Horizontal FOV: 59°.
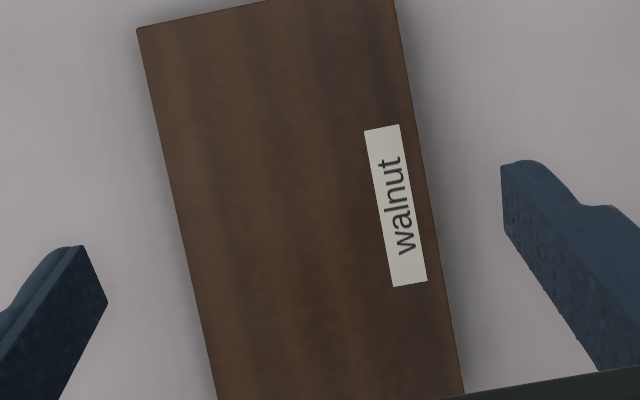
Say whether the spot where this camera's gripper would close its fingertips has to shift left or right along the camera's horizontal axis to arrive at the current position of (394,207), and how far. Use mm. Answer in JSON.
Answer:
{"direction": "right", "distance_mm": 30}

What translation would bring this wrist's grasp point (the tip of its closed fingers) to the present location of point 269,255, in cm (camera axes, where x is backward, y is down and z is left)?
(-2.7, 0.8, 0.9)

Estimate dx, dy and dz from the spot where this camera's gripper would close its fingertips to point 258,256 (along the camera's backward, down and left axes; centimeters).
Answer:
(-2.7, 0.8, 1.3)

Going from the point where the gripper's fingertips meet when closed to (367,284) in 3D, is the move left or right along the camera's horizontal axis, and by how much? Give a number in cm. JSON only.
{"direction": "right", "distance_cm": 2.2}

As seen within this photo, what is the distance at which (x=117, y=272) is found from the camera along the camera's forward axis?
7.98 inches

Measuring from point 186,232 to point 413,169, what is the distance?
2.93 inches

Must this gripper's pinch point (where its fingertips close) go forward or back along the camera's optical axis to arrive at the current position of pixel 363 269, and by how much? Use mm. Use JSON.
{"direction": "forward", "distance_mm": 27}

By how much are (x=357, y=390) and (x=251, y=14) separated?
0.123 metres

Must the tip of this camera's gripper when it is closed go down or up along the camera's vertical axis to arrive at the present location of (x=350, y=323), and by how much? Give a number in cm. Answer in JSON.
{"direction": "down", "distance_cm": 3.0}

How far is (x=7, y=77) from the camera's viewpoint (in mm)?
197

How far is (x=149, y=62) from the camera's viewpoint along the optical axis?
0.175 metres

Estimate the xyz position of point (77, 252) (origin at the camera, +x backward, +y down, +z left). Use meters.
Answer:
(-0.147, 0.014, 0.063)

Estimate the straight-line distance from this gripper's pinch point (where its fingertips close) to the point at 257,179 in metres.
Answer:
0.033

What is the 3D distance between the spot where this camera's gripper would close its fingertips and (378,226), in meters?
0.035

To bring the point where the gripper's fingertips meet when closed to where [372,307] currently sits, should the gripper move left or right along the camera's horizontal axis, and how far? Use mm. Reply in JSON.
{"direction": "right", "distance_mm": 23}

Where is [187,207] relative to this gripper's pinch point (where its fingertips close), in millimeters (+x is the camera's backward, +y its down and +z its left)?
(-27, -8, 35)

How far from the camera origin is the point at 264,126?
176 mm

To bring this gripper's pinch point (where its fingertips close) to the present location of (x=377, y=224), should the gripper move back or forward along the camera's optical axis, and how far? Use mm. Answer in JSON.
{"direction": "forward", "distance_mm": 25}

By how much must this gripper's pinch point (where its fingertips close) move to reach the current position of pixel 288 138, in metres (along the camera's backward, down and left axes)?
(-0.023, -0.029, 0.003)
